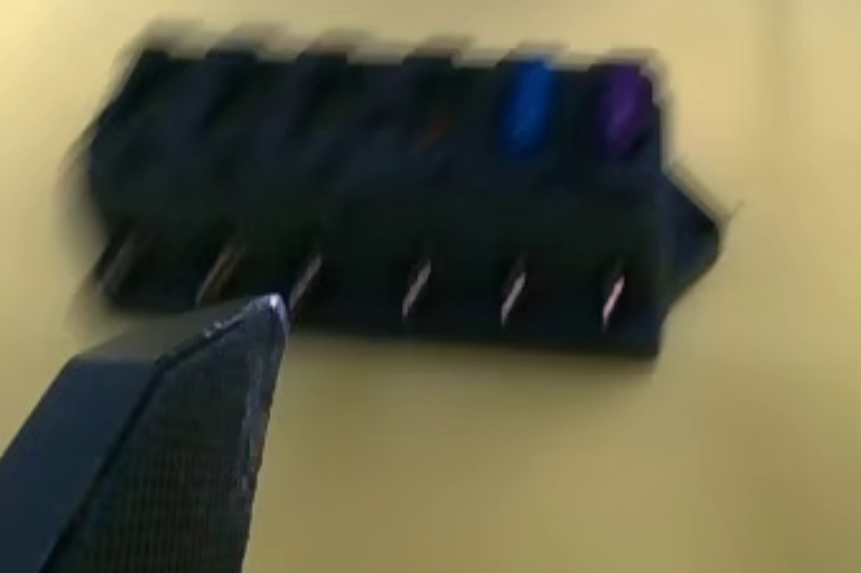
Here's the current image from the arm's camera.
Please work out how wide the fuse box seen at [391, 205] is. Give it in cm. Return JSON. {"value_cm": 4.6}
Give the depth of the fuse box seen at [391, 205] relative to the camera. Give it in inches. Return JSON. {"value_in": 5.8}
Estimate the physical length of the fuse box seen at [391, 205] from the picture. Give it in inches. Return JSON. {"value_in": 4.0}
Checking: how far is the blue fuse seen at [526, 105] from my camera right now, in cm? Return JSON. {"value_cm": 15.3}
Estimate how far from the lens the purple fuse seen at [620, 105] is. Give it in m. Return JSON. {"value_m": 0.151}
